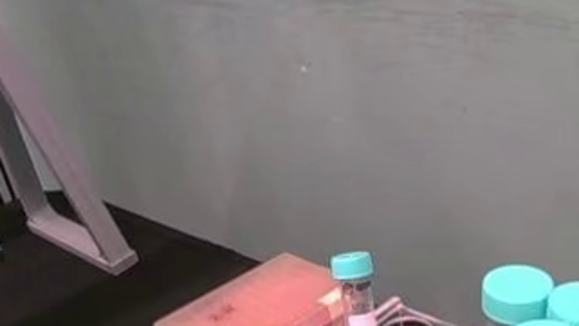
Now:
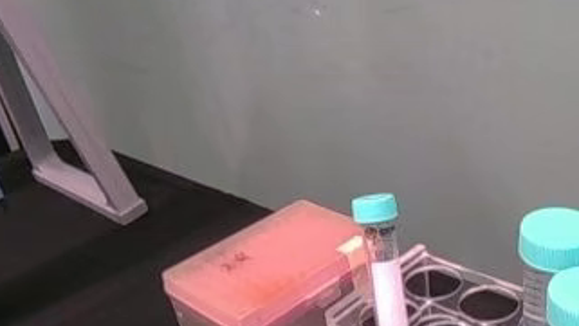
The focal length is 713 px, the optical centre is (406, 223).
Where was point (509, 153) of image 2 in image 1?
[486, 204]
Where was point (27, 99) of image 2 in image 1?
[25, 155]
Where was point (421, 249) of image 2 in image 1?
[396, 301]
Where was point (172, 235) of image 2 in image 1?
[162, 285]
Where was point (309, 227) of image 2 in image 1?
[292, 280]
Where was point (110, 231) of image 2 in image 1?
[102, 281]
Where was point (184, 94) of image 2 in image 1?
[174, 144]
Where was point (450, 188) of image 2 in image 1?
[430, 236]
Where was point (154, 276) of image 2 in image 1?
out of view
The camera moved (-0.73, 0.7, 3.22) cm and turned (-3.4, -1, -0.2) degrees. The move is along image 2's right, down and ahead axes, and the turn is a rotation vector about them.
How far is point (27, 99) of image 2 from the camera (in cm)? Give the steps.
In image 1: (25, 155)
Lens distortion: small
With the camera's turn undone = (25, 155) rotated by (3.4, 1, 0.2) degrees = (38, 112)
Shift in y = 112 - 99 = 13 px
Pixels from centre = 112 - 223 = -111 px
Depth = (focal length × move down - pixels from centre × move ahead) / shift = (713 × 0.7 - (-111) × 3.22) / 13 = (499.1 - (-357.42)) / 13 = 856.52 / 13 = 65.9 cm
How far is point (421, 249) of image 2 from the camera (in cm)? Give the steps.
In image 1: (396, 301)
Lens distortion: small
With the camera's turn undone = (396, 301) rotated by (3.4, 1, 0.2) degrees = (408, 258)
Shift in x = 408 - 421 = -13 px
Pixels from centre = 408 - 406 = 2 px
Depth = (focal length × move right - pixels from centre × move ahead) / shift = (713 × (-0.73) - 2 × 3.22) / (-13) = (-520.49 - 6.44) / (-13) = -526.93 / (-13) = 40.5 cm
